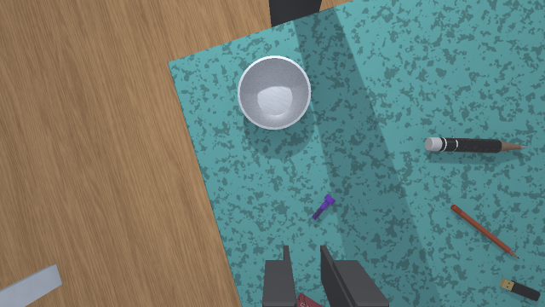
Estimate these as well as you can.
Looking through the camera, the bowl at pixel (274, 92) is about 0.326 m away.
From where the picture was taken, the surface at (138, 127) is about 1.279 m away.
The straight-line distance between the surface at (122, 89) and the bowl at pixel (274, 92) is 1.295 m.
The camera sees the pencil at pixel (483, 230) at a depth of 0.312 m.
Comparing the surface at (104, 137) and the plug at pixel (520, 289), the smaller distance from the camera belongs to the plug at pixel (520, 289).
The depth of the surface at (240, 20) is 1.243 m.
In camera coordinates, the marker at pixel (469, 145) has a depth of 0.300 m.
